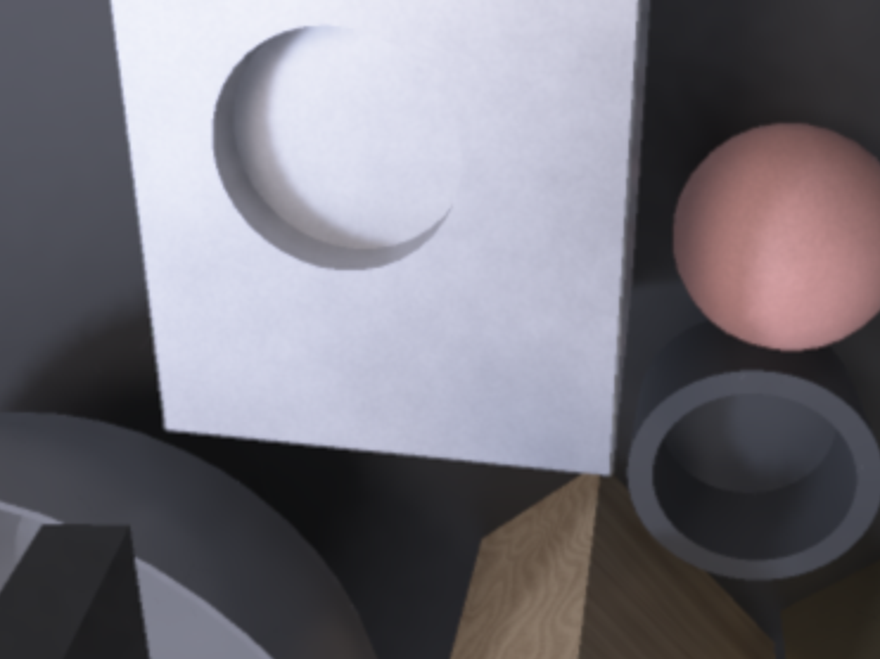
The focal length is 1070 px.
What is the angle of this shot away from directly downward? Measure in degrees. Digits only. 31
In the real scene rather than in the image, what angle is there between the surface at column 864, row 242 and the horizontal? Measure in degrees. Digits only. 37
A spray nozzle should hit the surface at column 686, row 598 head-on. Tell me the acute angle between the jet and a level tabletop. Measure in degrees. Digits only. 0
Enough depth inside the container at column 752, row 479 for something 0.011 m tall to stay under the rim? yes
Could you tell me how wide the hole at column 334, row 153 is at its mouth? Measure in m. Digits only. 0.035
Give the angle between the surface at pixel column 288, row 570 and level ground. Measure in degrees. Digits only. 75
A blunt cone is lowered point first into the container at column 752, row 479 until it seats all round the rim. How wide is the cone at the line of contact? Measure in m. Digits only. 0.038
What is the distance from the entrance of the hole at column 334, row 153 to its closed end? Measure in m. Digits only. 0.008
